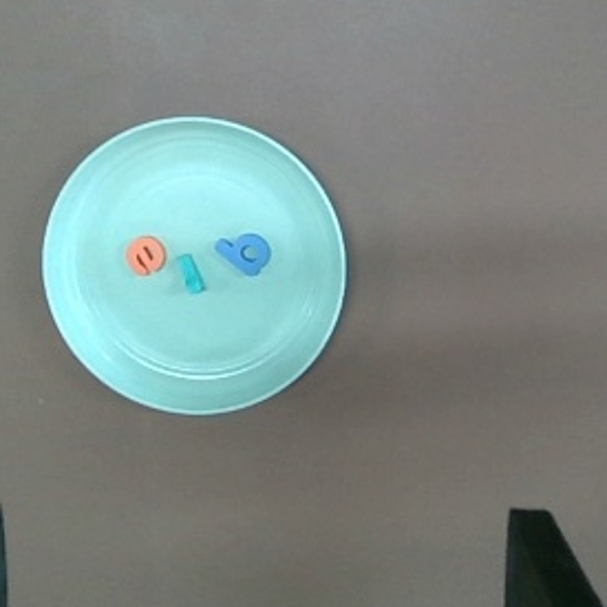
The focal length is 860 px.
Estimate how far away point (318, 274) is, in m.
0.565
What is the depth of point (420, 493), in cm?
60.2
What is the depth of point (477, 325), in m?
0.581
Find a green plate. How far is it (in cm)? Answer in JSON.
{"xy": [164, 345], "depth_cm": 58.6}
